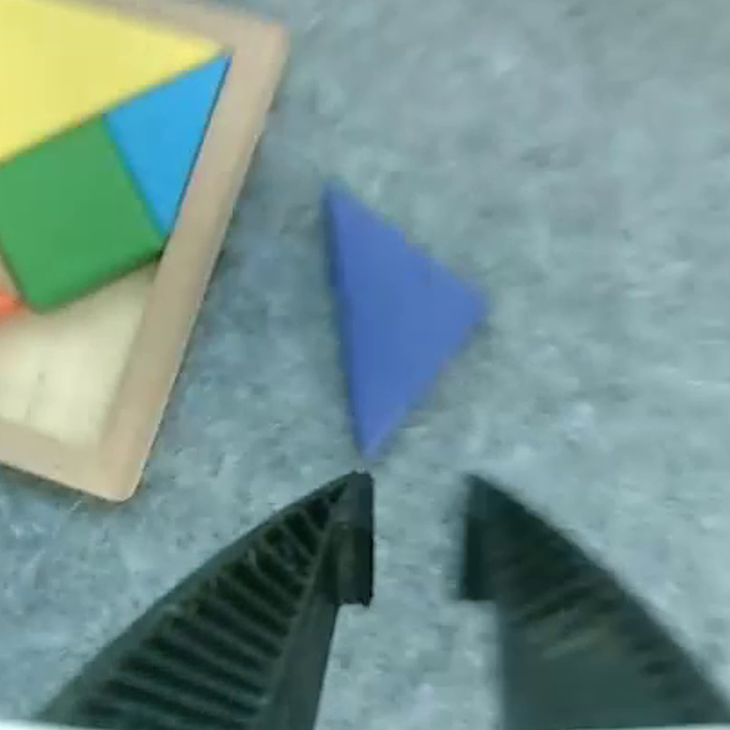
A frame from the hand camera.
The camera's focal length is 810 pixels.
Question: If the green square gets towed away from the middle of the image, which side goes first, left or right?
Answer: left

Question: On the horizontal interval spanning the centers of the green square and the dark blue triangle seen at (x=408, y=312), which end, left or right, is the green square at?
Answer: left

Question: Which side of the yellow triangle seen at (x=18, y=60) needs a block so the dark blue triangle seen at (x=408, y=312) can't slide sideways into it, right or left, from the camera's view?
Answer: right

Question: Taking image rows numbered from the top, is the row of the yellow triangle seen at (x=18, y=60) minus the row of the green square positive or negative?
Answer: negative

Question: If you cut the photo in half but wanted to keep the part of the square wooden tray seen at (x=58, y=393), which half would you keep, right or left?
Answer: left

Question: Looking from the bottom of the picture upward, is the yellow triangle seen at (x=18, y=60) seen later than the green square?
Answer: yes

